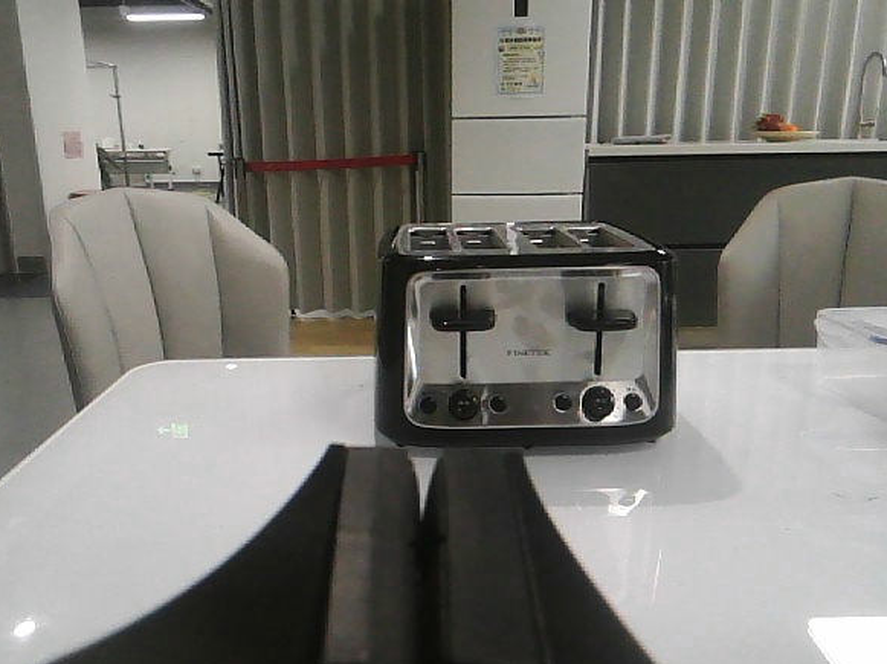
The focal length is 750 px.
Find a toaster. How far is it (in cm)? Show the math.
Location: (527, 335)
Edge pixels: (377, 335), (675, 335)
Span in the image = 675 - 377 = 298 px
True span ≈ 24.9 cm
Depth = focal length × true span / span in the image = 750 × 24.9 / 298 = 62.7 cm
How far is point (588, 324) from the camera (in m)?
0.615
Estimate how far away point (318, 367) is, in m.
0.903
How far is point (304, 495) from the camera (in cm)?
10.3
